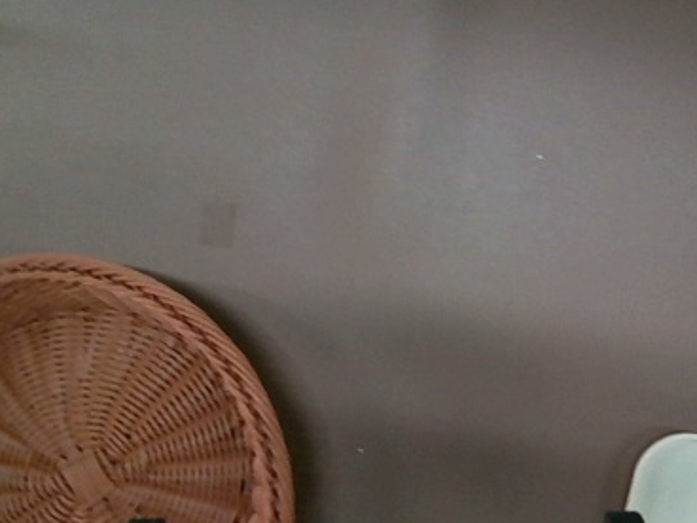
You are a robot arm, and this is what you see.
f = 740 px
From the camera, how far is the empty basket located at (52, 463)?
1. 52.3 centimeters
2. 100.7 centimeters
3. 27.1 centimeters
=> 1. 52.3 centimeters
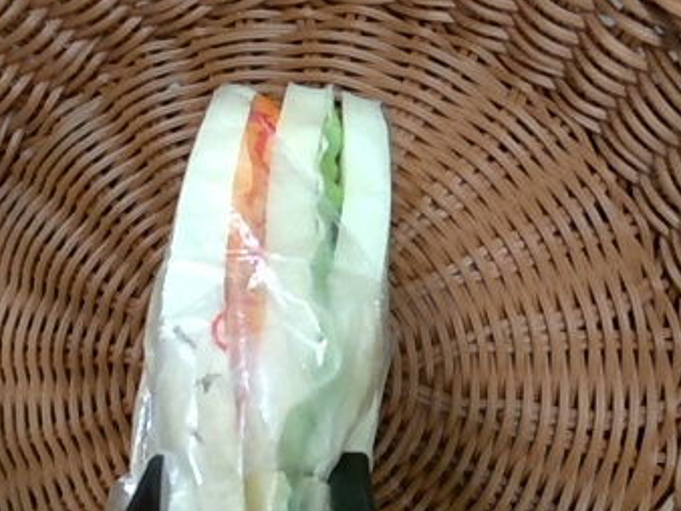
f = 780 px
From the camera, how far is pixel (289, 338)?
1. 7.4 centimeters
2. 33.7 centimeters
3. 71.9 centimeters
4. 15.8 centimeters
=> 4. 15.8 centimeters
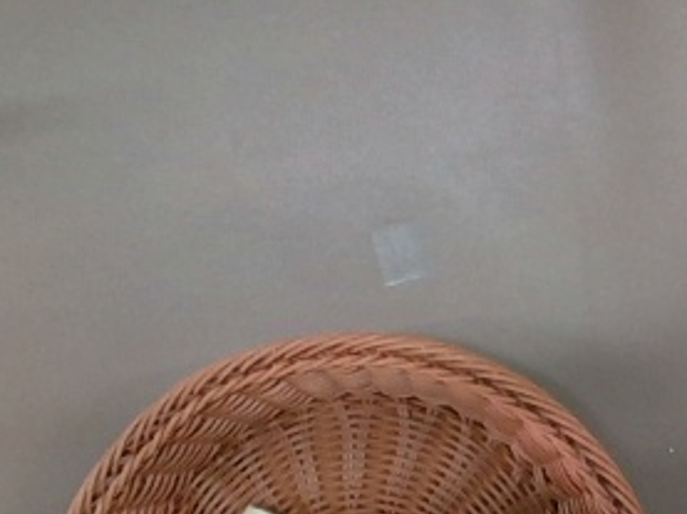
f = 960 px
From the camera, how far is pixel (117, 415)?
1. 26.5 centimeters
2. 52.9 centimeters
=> 2. 52.9 centimeters
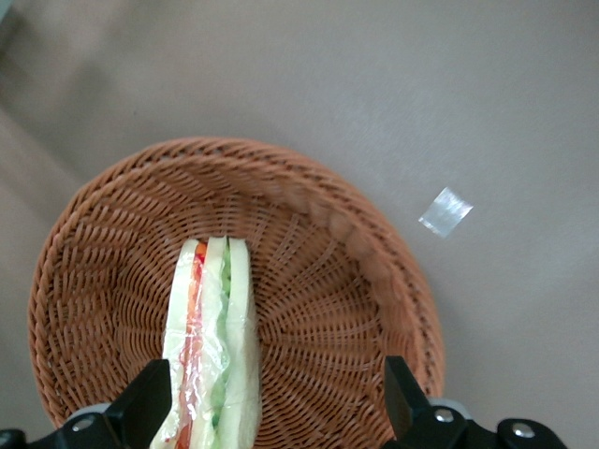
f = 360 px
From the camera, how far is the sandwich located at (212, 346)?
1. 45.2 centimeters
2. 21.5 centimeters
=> 2. 21.5 centimeters
